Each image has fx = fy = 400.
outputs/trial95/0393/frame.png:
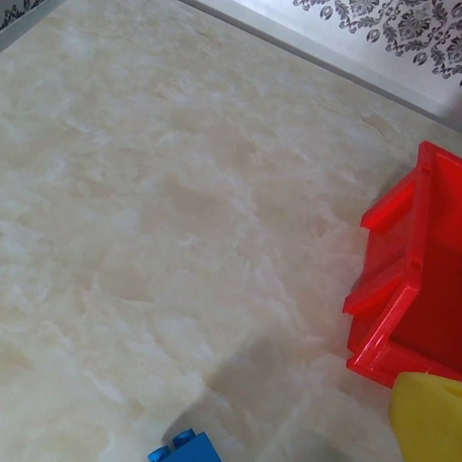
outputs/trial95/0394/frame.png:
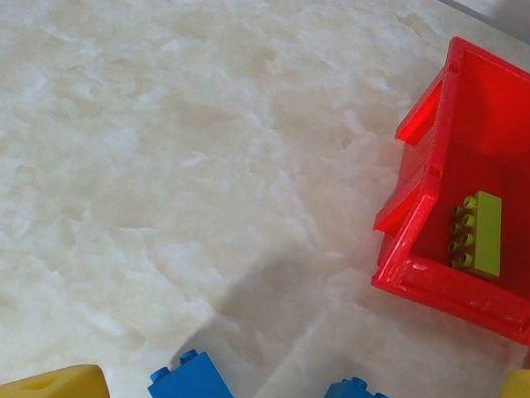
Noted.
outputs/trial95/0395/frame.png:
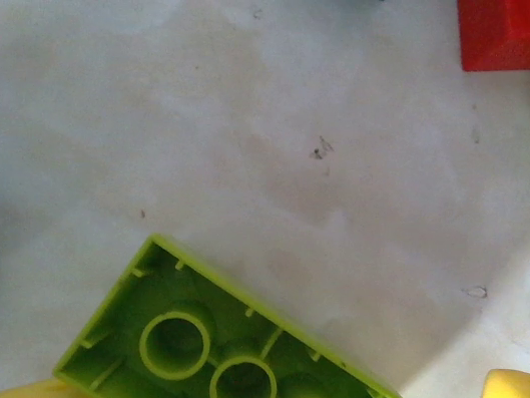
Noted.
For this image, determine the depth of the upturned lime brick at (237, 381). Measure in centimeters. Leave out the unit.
9.1
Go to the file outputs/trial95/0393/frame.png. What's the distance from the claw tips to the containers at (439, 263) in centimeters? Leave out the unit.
33.9
